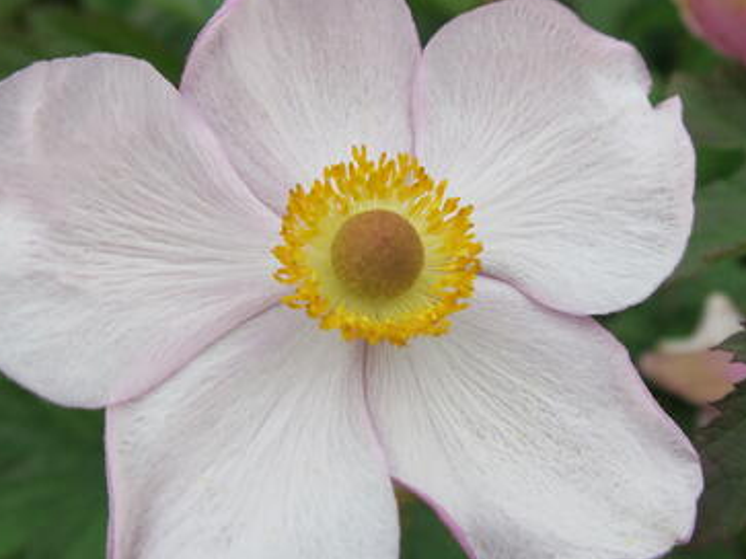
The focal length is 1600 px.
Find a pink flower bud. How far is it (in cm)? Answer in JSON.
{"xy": [734, 15], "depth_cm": 16.3}
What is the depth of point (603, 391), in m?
0.139
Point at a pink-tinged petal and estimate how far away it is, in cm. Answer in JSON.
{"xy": [251, 502], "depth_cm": 14.0}
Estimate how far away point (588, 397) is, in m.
0.140
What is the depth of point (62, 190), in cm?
13.9
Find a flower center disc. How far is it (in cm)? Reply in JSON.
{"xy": [377, 249], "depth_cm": 14.8}
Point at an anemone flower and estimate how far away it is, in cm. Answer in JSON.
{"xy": [340, 296], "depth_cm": 15.1}
